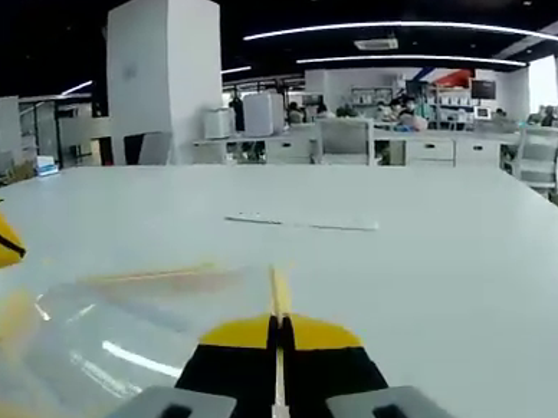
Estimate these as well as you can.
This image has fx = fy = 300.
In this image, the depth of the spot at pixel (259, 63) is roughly 5.64 metres.
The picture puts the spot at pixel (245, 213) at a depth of 0.64 metres.
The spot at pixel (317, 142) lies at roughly 2.44 metres from the camera.
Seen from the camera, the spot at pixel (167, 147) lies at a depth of 1.77 metres.
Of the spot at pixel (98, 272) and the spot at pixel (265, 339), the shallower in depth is the spot at pixel (265, 339).
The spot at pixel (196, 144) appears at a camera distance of 3.02 metres.
